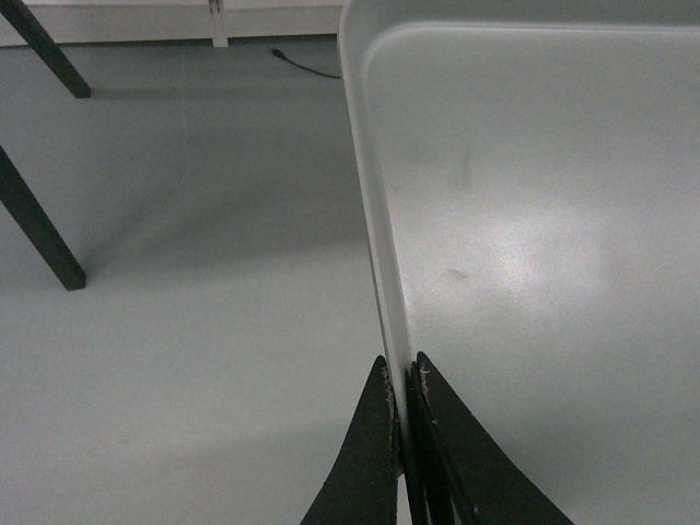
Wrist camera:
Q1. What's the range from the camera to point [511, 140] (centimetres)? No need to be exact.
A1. 13 centimetres

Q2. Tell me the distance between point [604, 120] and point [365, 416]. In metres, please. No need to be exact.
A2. 0.12 metres

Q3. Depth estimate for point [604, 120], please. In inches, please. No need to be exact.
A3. 5 inches

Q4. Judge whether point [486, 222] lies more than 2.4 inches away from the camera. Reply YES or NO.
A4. YES

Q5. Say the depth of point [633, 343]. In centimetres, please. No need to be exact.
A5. 11 centimetres

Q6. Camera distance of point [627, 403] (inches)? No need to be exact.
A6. 4 inches

